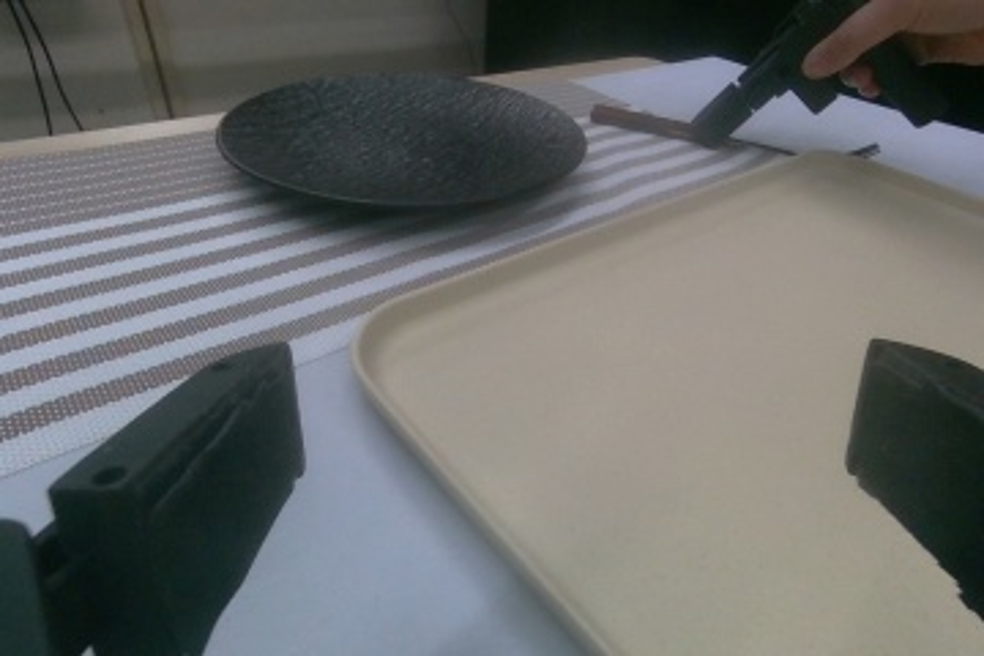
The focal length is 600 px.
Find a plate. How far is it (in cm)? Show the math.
Location: (403, 140)
Edge pixels: (220, 140), (583, 140)
Apparent span = 583 - 220 = 363 px
Physical span ≈ 20.2 cm
Depth = focal length * physical span / apparent span = 600 * 20.2 / 363 = 33.4 cm
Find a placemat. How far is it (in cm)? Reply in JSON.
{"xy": [129, 263], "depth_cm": 25.5}
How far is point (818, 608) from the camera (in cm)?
15.5
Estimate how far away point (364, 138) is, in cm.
36.6
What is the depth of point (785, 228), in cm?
32.9
